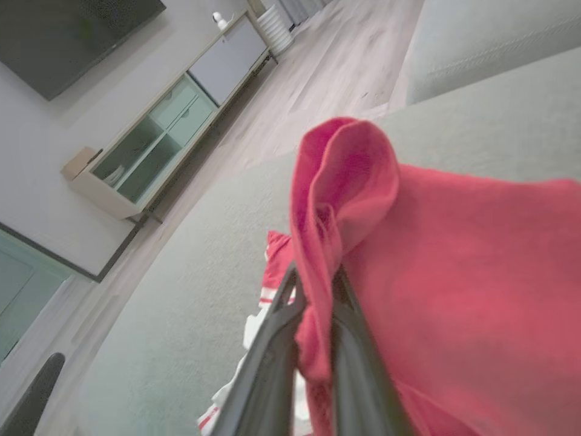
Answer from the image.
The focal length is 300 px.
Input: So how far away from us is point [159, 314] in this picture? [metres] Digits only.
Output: 0.40
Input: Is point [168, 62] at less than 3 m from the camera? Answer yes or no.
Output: Yes.
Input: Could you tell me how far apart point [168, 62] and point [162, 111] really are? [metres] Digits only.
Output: 0.66
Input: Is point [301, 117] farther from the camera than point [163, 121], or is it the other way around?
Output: point [163, 121]
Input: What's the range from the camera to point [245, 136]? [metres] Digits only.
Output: 2.08
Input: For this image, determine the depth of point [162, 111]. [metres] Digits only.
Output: 2.08
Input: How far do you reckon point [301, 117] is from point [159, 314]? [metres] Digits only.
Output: 1.44
